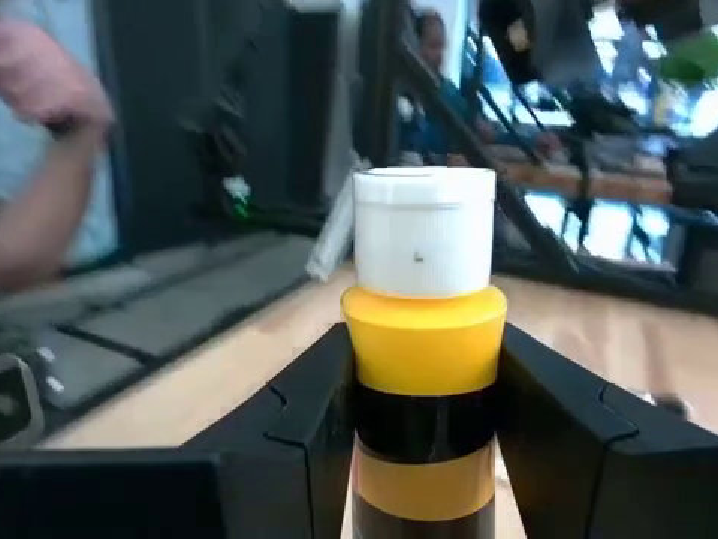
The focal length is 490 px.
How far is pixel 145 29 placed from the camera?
2692 millimetres

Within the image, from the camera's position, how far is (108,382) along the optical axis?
30.8 cm

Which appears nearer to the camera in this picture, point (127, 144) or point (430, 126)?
point (430, 126)

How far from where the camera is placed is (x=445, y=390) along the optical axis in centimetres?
8.5

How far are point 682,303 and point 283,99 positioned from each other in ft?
1.785

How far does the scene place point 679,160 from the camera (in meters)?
0.448

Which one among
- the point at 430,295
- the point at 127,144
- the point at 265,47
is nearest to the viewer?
the point at 430,295

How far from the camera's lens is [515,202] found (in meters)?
0.505

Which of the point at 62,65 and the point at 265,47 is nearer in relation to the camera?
the point at 62,65

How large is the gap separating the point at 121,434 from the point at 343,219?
13.13 inches

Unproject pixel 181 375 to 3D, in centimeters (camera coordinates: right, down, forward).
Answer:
(-11.7, 7.0, 32.8)

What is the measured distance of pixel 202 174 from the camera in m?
0.690

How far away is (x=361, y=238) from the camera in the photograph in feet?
0.295

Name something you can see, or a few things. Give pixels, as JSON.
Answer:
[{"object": "black band", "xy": [424, 434]}]

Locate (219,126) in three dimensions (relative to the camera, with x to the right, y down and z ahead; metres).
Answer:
(-0.181, -0.186, 0.644)

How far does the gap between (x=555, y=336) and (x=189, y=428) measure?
0.297 meters

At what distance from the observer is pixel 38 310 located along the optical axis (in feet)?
2.193

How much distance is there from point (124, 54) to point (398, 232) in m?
3.088
